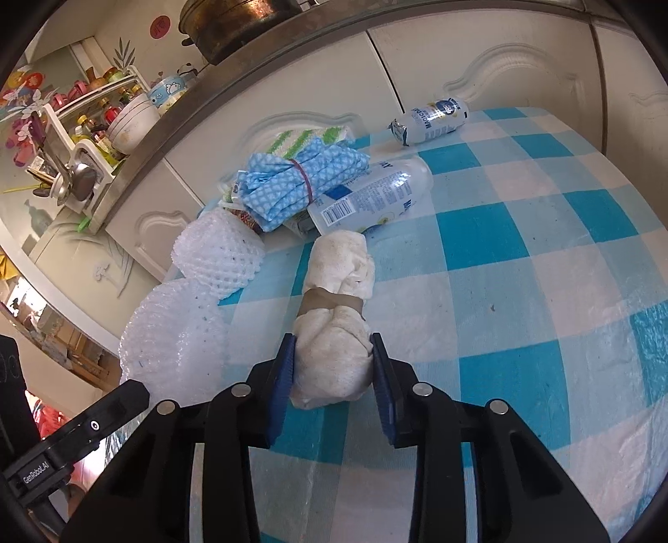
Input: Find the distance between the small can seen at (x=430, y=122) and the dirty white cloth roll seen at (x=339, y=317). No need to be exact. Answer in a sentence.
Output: Going straight from the small can seen at (x=430, y=122) to the dirty white cloth roll seen at (x=339, y=317) covers 238 millimeters.
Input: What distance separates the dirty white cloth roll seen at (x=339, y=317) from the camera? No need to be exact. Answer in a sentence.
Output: Looking through the camera, the dirty white cloth roll seen at (x=339, y=317) is about 117 millimeters away.
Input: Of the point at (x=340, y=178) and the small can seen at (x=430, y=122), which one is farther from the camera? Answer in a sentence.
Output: Of the pair the small can seen at (x=430, y=122) and the point at (x=340, y=178), the one farther out is the small can seen at (x=430, y=122).
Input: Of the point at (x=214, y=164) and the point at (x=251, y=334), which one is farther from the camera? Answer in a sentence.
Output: Of the point at (x=251, y=334) and the point at (x=214, y=164), the more distant from the viewpoint is the point at (x=214, y=164).
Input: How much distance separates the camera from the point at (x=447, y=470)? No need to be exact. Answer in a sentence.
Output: In this image, the depth of the point at (x=447, y=470) is roughly 44 millimeters.
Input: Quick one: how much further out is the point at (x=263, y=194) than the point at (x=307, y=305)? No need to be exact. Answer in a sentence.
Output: The point at (x=263, y=194) is more remote from the camera than the point at (x=307, y=305) by 39 millimeters.
